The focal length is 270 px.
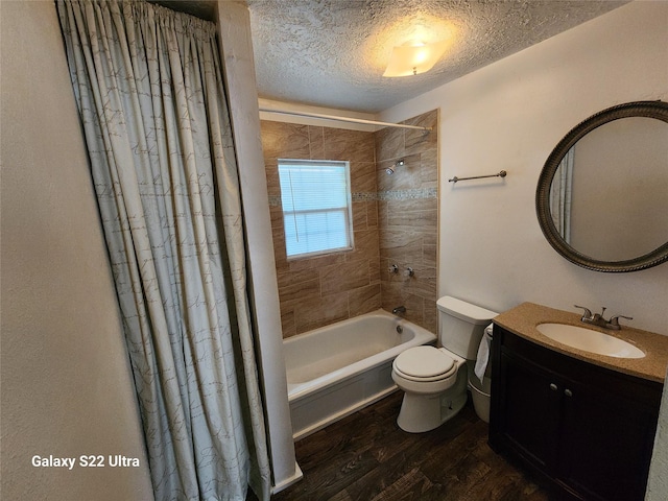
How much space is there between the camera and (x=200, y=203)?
3.79 ft

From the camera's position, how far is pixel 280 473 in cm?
151

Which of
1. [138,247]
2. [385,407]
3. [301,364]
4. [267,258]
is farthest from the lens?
[301,364]

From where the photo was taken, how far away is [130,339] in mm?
1115

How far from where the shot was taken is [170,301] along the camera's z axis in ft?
3.82

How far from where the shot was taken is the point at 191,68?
3.73ft

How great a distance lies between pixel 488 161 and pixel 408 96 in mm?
945

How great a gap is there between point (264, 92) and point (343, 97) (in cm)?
66

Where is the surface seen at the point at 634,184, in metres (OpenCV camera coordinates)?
(1.49, -0.33, 1.32)

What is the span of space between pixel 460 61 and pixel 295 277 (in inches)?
82.4

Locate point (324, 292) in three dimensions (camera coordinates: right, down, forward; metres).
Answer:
(-0.10, 0.44, 2.75)

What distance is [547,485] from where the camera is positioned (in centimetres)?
138

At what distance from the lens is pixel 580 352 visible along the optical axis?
3.96ft

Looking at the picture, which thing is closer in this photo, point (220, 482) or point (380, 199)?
point (220, 482)

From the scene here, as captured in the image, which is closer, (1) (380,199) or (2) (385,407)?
(2) (385,407)

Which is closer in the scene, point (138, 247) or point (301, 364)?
point (138, 247)

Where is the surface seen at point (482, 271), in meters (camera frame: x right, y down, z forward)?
(1.14, 0.16, 2.03)

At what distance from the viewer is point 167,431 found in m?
1.23

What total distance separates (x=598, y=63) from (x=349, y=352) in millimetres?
2797

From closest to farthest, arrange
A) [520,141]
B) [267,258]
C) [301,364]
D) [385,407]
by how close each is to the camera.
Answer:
[267,258] → [520,141] → [385,407] → [301,364]

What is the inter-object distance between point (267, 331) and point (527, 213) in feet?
5.78

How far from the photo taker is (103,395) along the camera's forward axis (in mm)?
846

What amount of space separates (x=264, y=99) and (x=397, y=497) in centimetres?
284
